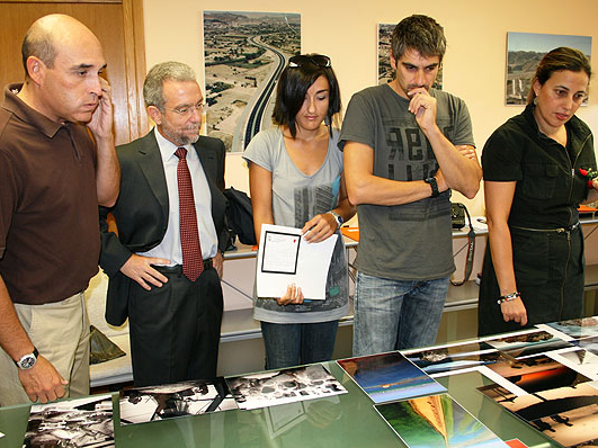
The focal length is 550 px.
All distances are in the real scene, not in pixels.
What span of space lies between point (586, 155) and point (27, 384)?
7.02ft

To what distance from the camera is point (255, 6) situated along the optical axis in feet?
11.7

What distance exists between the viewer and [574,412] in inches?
50.2

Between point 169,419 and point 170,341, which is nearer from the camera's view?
point 169,419

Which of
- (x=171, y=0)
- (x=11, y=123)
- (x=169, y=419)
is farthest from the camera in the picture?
(x=171, y=0)

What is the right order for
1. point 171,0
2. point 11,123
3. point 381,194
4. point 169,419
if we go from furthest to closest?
point 171,0, point 381,194, point 11,123, point 169,419

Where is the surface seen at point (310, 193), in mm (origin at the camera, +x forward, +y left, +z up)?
(2107, -43, 119)

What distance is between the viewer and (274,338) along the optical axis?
2.17 m

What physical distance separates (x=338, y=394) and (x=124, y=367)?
1701mm

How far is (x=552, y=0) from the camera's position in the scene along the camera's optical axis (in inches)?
171

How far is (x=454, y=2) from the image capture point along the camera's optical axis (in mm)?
4061

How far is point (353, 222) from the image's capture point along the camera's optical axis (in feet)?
12.9

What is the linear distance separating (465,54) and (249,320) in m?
2.55

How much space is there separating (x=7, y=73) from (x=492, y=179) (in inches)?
113

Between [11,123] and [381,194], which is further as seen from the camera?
[381,194]

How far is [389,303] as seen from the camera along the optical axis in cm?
194

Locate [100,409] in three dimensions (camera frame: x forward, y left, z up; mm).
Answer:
(1312, 473, -442)

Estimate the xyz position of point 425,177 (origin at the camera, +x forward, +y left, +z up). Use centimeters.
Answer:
(197, -45, 17)

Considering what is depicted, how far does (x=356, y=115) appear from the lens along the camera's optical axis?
1.93 metres

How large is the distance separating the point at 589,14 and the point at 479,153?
1.49 m

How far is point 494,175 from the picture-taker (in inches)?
82.7

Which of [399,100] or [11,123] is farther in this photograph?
[399,100]

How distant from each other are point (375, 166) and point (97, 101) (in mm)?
948
